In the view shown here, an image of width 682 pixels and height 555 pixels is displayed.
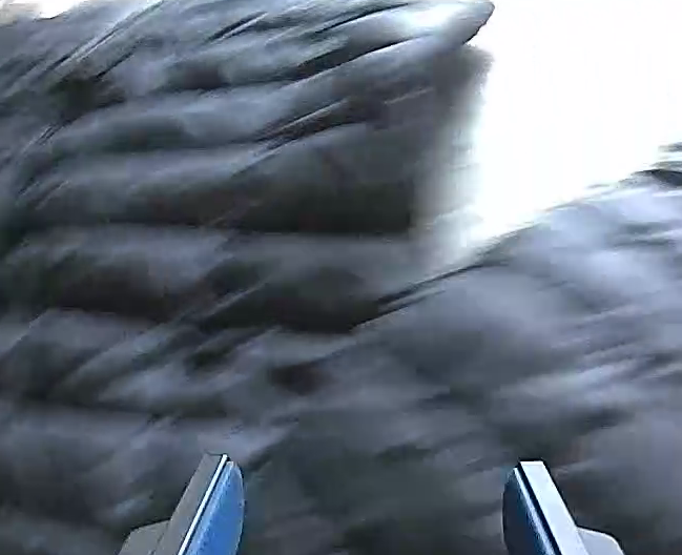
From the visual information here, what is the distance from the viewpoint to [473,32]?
31.6cm

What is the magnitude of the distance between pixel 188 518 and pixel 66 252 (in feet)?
0.681

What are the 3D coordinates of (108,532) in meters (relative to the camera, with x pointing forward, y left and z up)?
(0.184, 0.074, -0.079)

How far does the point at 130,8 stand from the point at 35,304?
253mm

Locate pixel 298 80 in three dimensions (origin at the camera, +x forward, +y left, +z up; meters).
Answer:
(0.310, 0.021, 0.097)

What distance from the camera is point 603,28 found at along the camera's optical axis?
1.090ft

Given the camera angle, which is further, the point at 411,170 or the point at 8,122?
the point at 8,122

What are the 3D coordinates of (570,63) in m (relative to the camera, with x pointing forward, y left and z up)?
(0.313, -0.119, 0.113)

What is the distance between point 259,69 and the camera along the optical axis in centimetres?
31.9

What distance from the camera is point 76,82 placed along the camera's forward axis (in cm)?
36.1

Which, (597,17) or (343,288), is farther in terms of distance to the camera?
(597,17)

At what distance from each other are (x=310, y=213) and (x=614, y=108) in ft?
0.510

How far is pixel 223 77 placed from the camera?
0.324m

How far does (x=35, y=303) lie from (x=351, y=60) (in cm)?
18.5

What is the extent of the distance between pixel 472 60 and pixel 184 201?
165 millimetres

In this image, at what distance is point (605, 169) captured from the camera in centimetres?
26.0

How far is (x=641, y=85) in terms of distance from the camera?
294 mm

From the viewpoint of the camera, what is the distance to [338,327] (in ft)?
0.745

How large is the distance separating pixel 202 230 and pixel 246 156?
0.133 feet

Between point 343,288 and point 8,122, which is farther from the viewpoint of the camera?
point 8,122

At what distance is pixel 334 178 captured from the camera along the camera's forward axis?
26.1 centimetres
